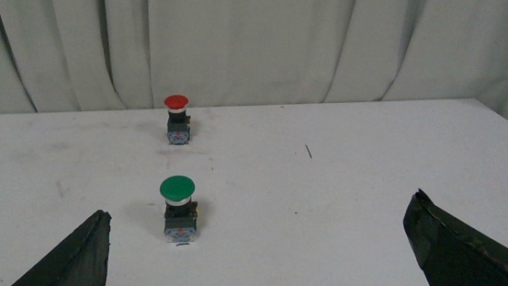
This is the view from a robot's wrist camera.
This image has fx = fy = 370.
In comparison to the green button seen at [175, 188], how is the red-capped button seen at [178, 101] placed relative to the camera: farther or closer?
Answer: farther
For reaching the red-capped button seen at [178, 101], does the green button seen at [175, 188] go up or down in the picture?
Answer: up
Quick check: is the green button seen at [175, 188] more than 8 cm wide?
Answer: nope
